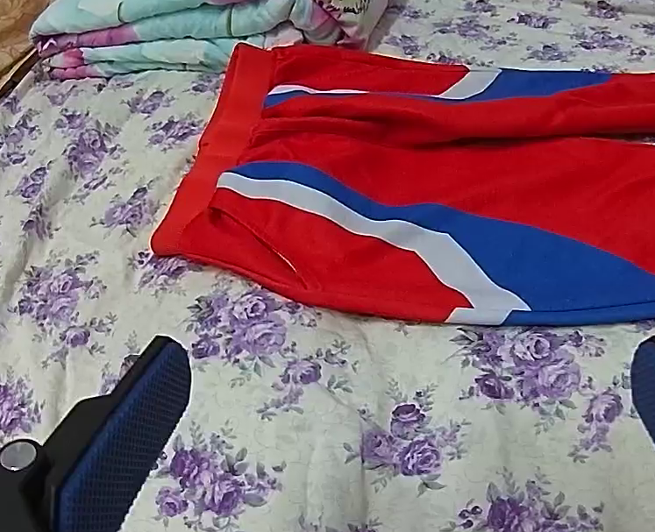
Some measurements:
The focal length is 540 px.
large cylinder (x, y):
Can't see any large cylinder.
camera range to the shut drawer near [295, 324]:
Not in the image.
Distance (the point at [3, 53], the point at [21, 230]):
38.6 cm.
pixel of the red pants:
[529, 206]
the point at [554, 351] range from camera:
27.5 cm.
